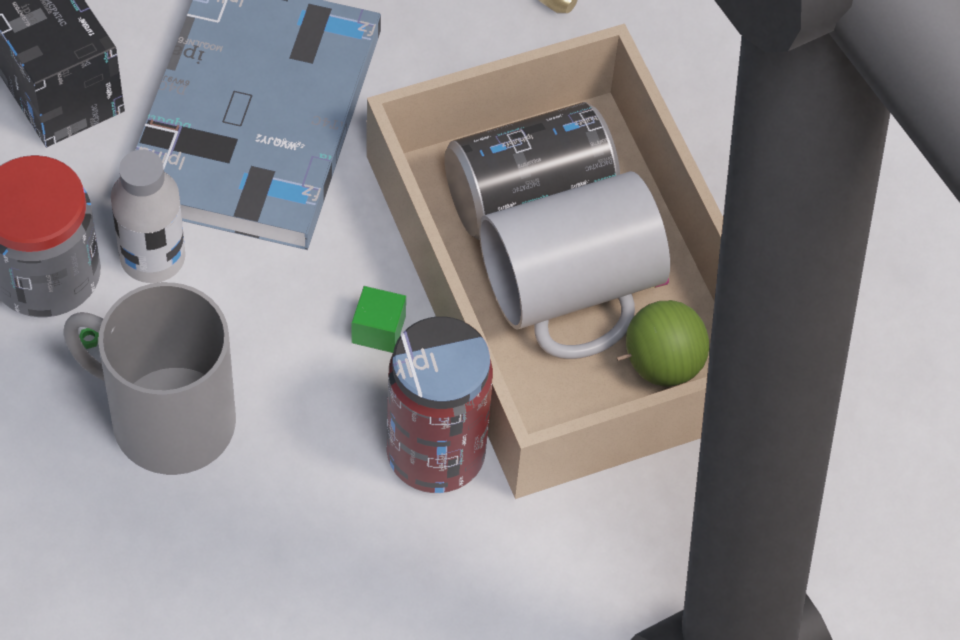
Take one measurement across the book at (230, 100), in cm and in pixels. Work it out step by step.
Physical size ≈ 14.3 cm
Edges: (163, 78), (344, 138)
Size in the image = √((344 − 163)² + (138 − 78)²) = 191 px
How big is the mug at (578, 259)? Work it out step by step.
Physical size ≈ 11.9 cm
Edges: (558, 193), (605, 349)
Size in the image = √((605 − 558)² + (349 − 193)²) = 163 px
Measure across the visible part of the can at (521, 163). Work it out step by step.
Physical size ≈ 12.3 cm
Edges: (451, 196), (606, 124)
Size in the image = √((606 − 451)² + (196 − 124)²) = 171 px
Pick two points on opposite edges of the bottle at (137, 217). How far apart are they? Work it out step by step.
Physical size ≈ 4.5 cm
Edges: (114, 220), (180, 212)
Size in the image = √((180 − 114)² + (220 − 212)²) = 66 px
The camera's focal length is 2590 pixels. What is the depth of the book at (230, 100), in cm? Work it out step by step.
Distance from the camera = focal length × physical size ÷ size in the image = 2590 × 14.3 ÷ 191 = 193.9 cm
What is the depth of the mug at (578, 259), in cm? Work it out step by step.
Distance from the camera = focal length × physical size ÷ size in the image = 2590 × 11.9 ÷ 163 = 189.1 cm
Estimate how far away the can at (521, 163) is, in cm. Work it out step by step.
Distance from the camera = focal length × physical size ÷ size in the image = 2590 × 12.3 ÷ 171 = 186.3 cm
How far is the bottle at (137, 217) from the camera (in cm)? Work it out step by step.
Distance from the camera = focal length × physical size ÷ size in the image = 2590 × 4.5 ÷ 66 = 176.6 cm
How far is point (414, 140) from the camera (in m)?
1.90
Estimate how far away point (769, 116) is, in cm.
114.6
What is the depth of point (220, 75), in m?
1.91
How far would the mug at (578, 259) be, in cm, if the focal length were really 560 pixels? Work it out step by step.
Distance from the camera = focal length × physical size ÷ size in the image = 560 × 11.9 ÷ 163 = 40.9 cm
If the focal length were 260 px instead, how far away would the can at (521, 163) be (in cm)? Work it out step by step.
Distance from the camera = focal length × physical size ÷ size in the image = 260 × 12.3 ÷ 171 = 18.7 cm
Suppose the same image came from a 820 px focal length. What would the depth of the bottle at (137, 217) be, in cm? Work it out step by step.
Distance from the camera = focal length × physical size ÷ size in the image = 820 × 4.5 ÷ 66 = 55.9 cm
